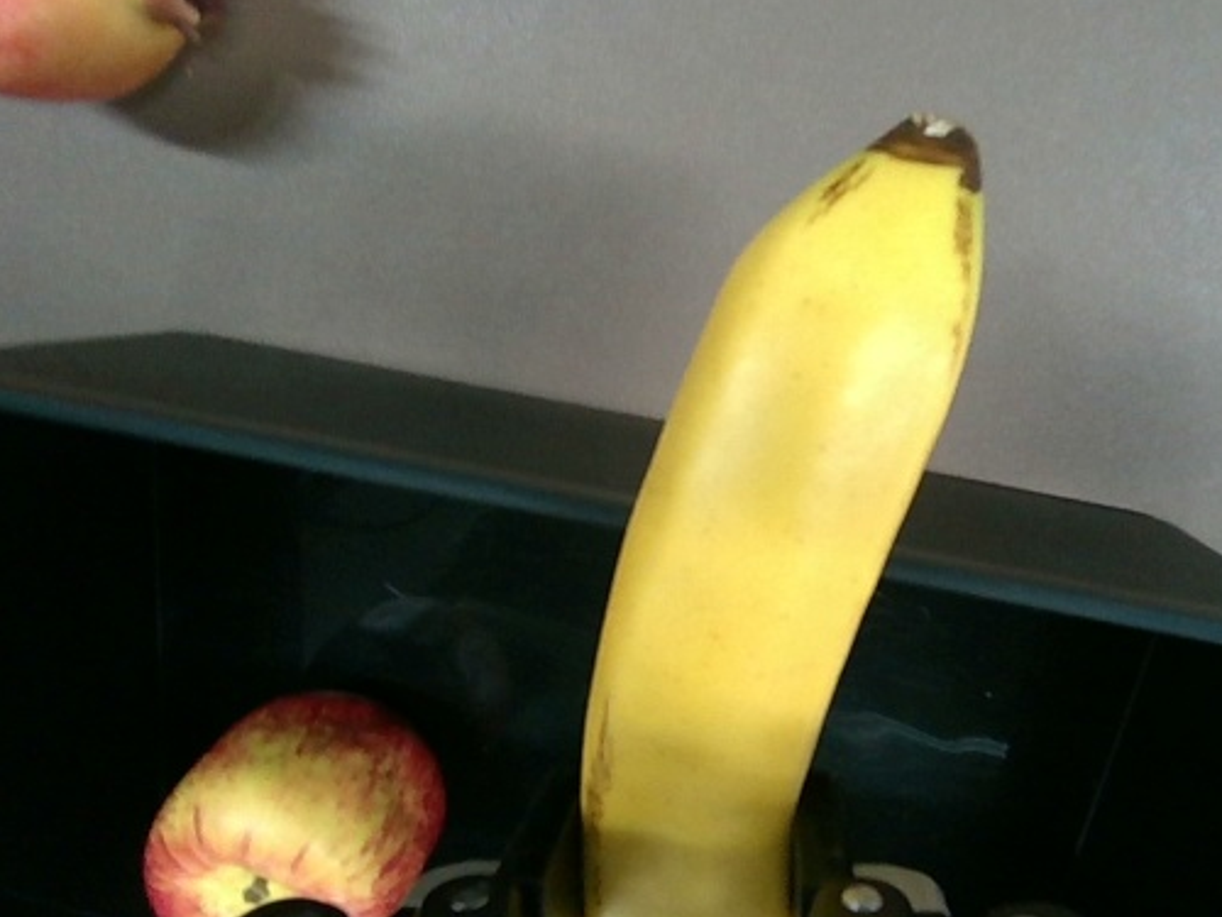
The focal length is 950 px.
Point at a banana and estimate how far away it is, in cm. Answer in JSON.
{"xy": [815, 397], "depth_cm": 11.8}
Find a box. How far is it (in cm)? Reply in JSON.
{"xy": [1091, 720], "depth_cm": 28.4}
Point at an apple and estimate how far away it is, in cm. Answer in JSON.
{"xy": [318, 795], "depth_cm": 24.4}
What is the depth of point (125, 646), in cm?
28.7
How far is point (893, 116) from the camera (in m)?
0.238
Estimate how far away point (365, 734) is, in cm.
26.5
